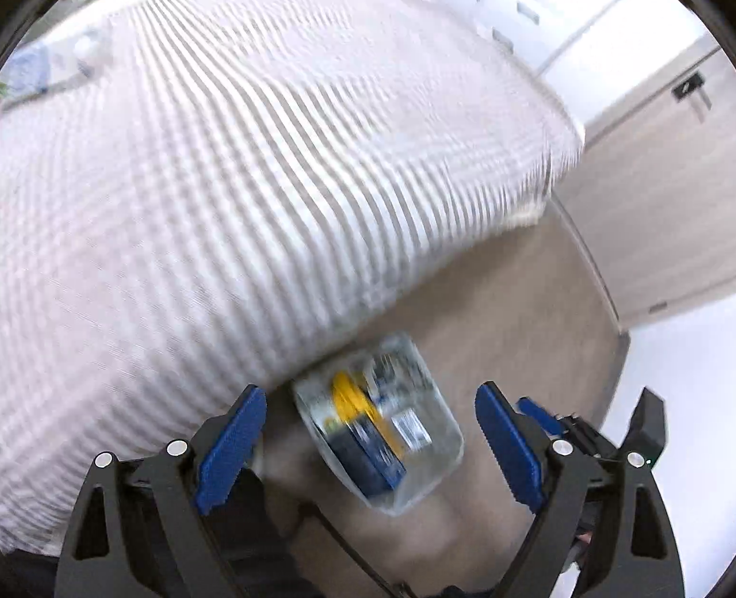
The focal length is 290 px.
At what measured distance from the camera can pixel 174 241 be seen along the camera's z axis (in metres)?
0.12

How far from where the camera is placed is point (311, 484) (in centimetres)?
52.3

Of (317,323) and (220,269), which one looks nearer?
(220,269)

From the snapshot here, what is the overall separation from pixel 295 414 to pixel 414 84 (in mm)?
588

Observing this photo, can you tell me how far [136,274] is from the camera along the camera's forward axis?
0.348ft

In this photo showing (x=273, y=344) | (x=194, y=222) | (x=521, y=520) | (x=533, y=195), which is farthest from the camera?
(x=521, y=520)

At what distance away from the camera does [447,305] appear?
2.511 ft

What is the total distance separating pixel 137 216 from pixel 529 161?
36.7cm

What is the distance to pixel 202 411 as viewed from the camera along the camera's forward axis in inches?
4.90

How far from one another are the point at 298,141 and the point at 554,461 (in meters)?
0.20

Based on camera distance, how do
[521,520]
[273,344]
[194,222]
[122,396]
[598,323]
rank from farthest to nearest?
[598,323] > [521,520] > [273,344] > [194,222] > [122,396]

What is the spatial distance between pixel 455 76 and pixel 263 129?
0.28m

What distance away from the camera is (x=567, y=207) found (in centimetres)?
106.4

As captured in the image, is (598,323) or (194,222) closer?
(194,222)

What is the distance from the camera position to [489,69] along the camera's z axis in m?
0.35

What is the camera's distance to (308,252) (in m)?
0.15

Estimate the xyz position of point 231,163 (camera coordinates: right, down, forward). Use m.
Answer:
(-0.077, -0.077, 0.141)

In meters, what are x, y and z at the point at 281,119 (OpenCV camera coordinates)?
(-0.058, -0.120, 0.165)

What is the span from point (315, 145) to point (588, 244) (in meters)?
1.38

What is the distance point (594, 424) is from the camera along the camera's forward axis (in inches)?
34.49

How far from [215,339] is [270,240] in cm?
5.5

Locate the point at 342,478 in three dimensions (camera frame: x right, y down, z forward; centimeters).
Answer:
(-3.7, 26.2, 37.3)

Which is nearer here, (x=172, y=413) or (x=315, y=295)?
(x=172, y=413)
